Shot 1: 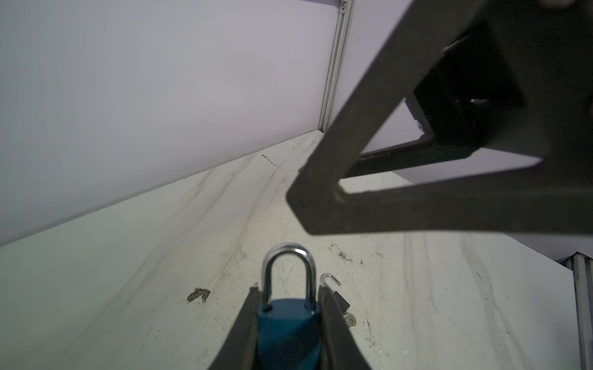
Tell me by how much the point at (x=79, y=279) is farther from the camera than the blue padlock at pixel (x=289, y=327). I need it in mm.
Just about 249 mm.
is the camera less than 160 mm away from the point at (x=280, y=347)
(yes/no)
yes
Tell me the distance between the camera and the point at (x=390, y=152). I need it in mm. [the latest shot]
110 mm, roughly.
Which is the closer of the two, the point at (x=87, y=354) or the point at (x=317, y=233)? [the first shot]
It's the point at (x=317, y=233).
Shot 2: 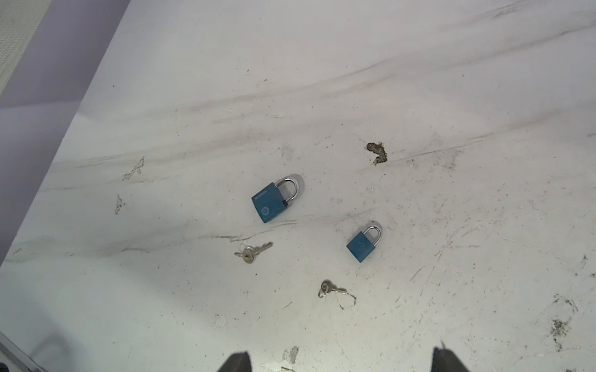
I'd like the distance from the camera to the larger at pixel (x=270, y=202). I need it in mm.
Depth: 411 mm.
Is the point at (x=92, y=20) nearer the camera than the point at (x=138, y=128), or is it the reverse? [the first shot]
I'd say the point at (x=92, y=20).
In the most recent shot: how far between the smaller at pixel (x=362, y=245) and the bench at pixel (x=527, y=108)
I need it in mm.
It's about 238 mm.
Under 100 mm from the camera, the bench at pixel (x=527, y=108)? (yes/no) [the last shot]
no
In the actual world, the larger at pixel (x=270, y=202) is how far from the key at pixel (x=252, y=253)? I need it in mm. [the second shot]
I get 66 mm.
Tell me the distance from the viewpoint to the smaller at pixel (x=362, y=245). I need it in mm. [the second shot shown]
Around 358 mm.
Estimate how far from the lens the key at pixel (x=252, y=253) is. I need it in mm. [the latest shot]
419 mm.
